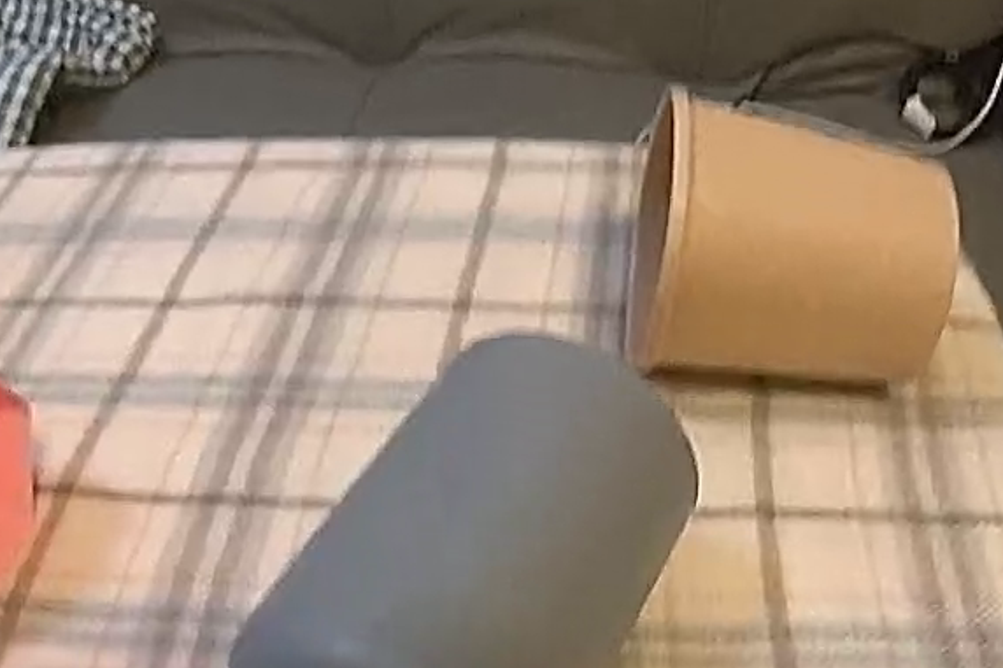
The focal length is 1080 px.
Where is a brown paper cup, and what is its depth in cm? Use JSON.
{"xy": [786, 249], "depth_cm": 29.0}
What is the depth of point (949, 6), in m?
0.872
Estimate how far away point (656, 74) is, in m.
0.936
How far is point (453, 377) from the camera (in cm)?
24.7
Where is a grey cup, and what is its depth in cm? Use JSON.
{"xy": [426, 653], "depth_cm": 19.5}
